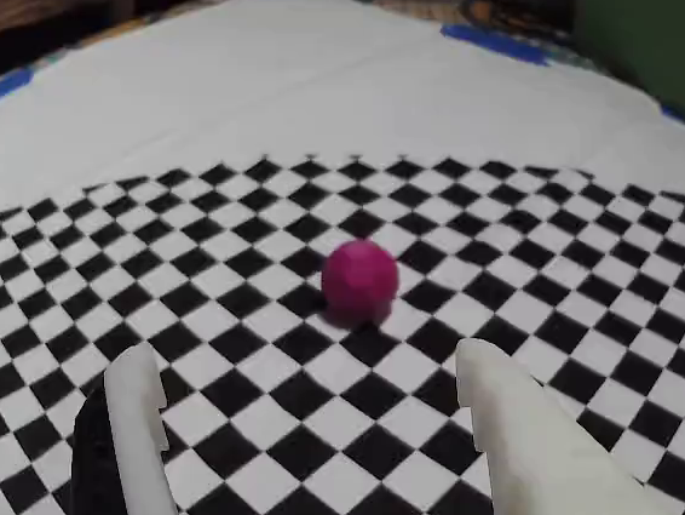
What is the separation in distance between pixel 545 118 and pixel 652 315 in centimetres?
20.6

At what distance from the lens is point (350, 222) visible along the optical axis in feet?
1.15

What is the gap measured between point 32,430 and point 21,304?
87 mm

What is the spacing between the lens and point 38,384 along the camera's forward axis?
0.26 meters

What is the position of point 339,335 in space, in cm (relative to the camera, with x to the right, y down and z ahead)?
(-0.1, 3.3, 28.4)

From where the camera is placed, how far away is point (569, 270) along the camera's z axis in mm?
315

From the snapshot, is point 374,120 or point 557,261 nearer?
point 557,261

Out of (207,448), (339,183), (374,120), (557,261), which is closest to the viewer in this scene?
(207,448)

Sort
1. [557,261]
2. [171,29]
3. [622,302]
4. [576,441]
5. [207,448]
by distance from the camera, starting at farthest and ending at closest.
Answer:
[171,29], [557,261], [622,302], [207,448], [576,441]

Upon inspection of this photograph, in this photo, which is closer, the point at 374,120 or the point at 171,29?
the point at 374,120

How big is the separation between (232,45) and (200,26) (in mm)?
77

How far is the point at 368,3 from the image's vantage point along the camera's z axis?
2.180ft

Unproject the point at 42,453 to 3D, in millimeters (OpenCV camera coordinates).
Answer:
(-124, 79, 230)

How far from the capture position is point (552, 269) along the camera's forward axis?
315 millimetres

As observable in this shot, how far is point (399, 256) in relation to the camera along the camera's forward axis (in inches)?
12.83

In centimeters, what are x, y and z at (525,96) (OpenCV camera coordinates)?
(13.7, -12.2, 47.7)

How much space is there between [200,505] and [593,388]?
0.16m

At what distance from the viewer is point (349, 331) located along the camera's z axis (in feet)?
0.94

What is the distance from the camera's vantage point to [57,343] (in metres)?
0.28

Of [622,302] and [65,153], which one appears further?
[65,153]

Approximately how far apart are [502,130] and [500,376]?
1.167ft

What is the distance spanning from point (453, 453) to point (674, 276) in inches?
6.43

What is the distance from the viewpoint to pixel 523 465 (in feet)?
0.26
